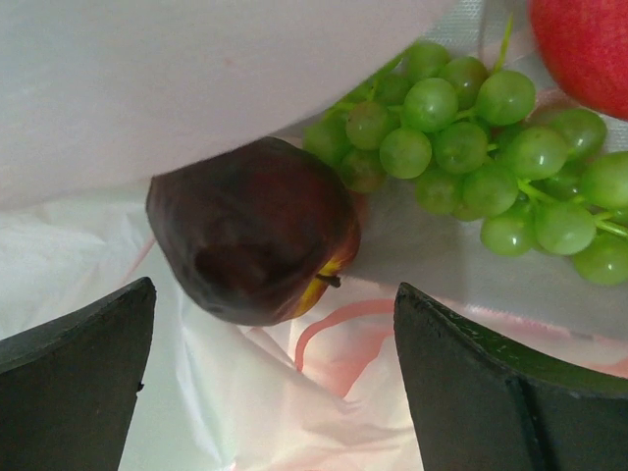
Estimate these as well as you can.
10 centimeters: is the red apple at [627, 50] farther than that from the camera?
yes
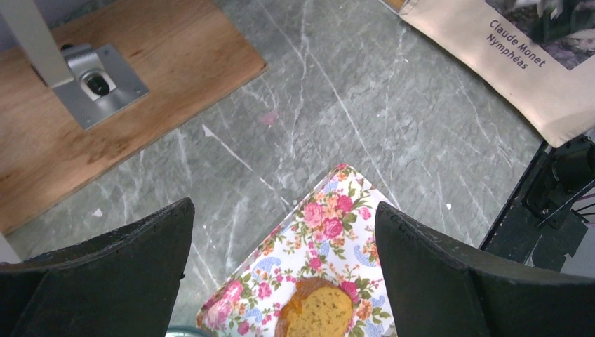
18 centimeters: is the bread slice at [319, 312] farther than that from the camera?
yes
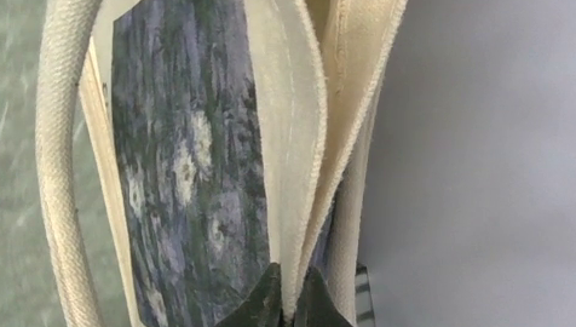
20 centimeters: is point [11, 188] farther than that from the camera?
yes
